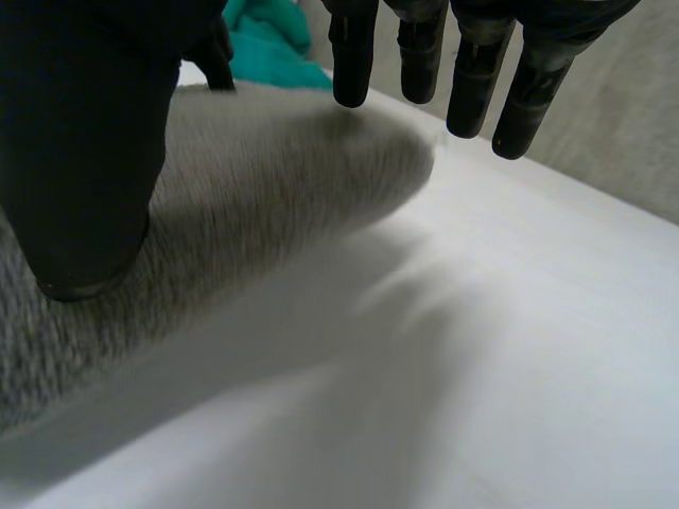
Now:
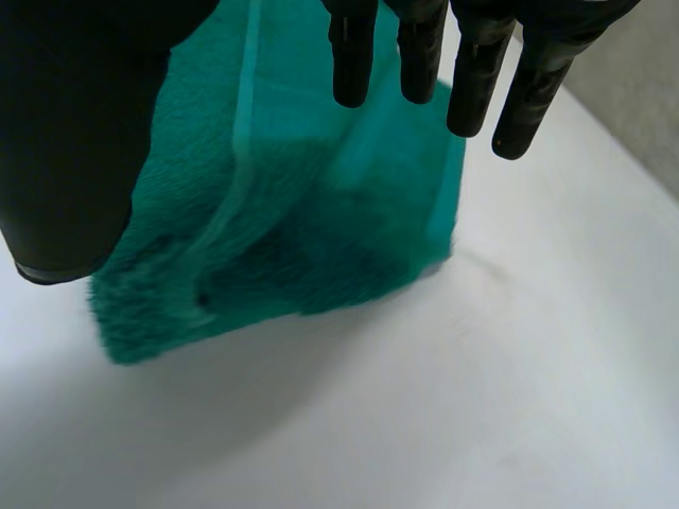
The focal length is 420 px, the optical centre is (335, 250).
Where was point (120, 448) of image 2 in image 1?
out of view
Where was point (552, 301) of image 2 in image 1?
out of view
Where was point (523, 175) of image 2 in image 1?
[654, 342]
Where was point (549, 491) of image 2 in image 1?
out of view
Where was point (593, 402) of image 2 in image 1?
out of view
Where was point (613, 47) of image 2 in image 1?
[619, 129]
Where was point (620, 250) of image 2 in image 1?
out of view
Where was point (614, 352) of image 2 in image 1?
out of view
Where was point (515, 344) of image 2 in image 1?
out of view
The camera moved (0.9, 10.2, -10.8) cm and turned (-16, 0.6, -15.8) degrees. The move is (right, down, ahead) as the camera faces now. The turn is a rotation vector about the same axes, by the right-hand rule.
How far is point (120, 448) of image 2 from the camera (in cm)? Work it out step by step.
Match in image 1: out of view, so can't triangulate
Depth by eye ≈ 13.2 cm
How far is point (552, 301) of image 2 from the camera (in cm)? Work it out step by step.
Match in image 1: out of view, so can't triangulate
Depth by eye ≈ 27.8 cm
